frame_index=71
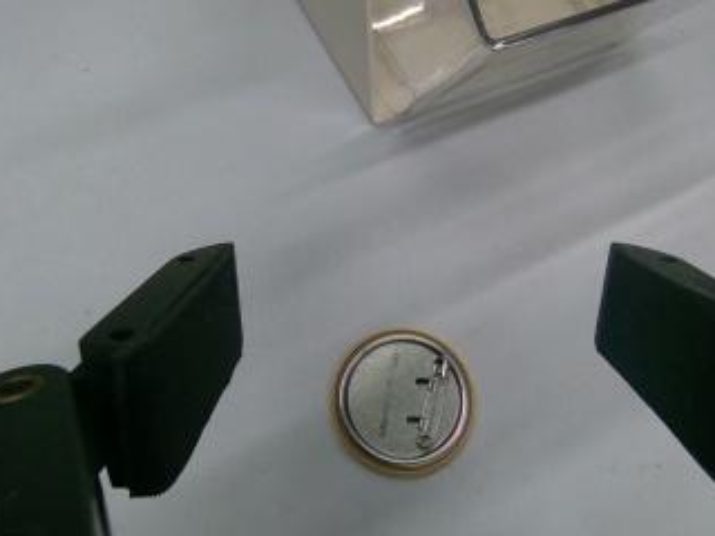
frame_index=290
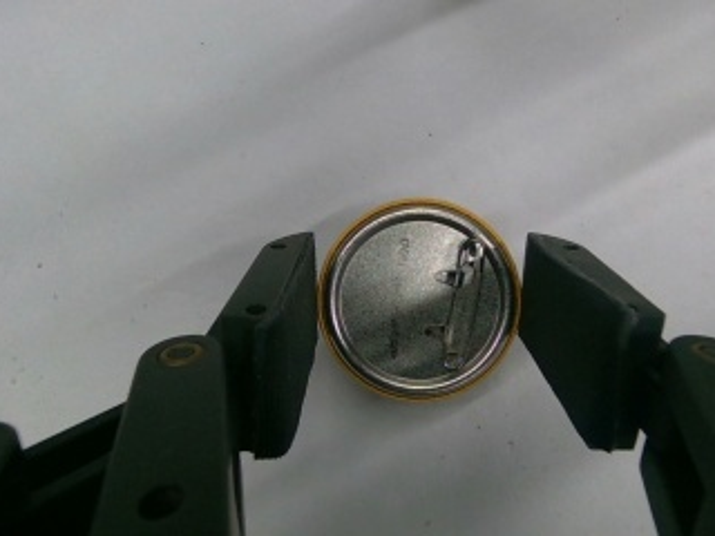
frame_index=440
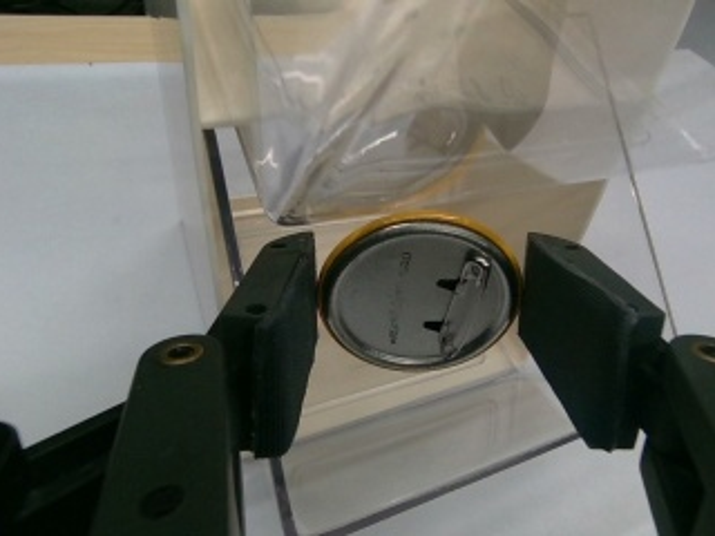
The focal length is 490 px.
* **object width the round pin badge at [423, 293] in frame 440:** 0.043 m
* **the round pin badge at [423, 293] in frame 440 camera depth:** 0.107 m
